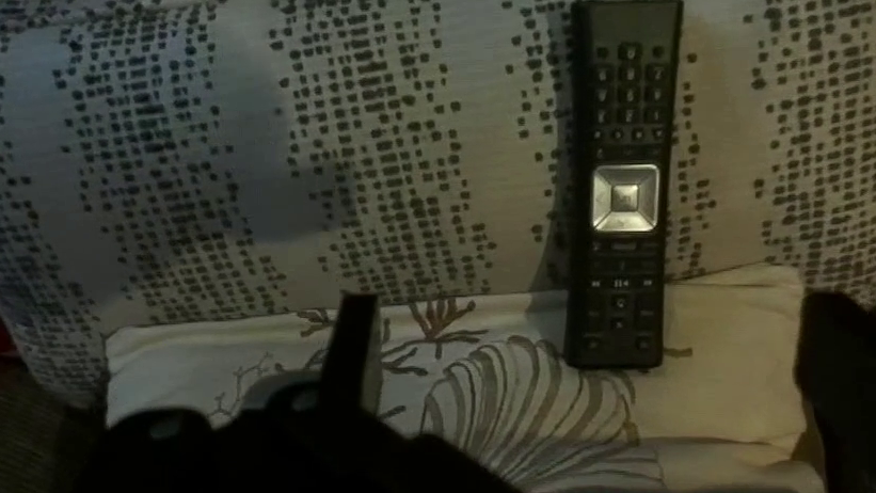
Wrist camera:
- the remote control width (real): 1.8 inches.
